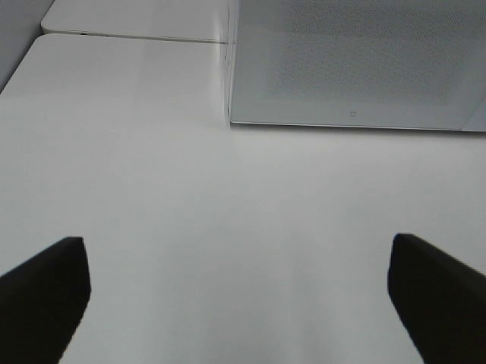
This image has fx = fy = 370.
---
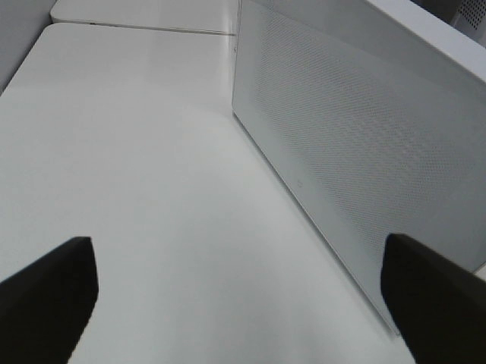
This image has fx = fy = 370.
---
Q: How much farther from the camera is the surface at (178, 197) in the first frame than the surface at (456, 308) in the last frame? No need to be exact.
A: 35 cm
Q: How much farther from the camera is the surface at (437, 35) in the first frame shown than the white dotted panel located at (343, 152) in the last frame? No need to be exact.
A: 9 cm
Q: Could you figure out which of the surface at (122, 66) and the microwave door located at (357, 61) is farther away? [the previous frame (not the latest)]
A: the surface at (122, 66)
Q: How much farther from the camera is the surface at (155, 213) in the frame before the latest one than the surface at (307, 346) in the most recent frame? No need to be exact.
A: 10 cm
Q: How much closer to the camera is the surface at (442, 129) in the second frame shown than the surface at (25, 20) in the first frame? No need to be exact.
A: 38 cm
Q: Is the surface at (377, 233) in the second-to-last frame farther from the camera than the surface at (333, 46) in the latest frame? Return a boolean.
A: true
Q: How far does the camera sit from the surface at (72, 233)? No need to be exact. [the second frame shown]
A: approx. 37 cm
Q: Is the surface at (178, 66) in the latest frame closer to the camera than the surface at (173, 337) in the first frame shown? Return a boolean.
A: false
